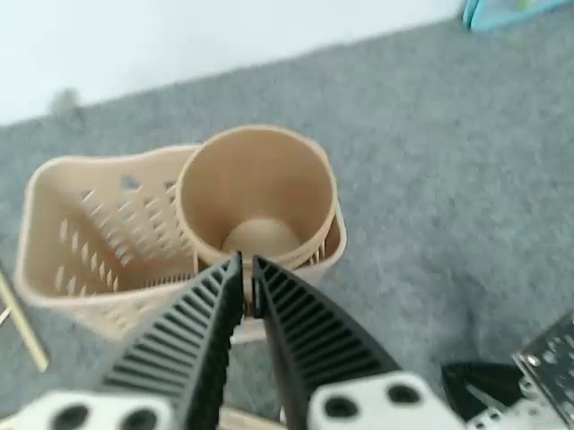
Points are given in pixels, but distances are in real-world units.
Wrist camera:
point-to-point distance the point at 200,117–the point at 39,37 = 16.8 centimeters
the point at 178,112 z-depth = 46.4 centimeters
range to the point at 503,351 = 34.1 centimeters
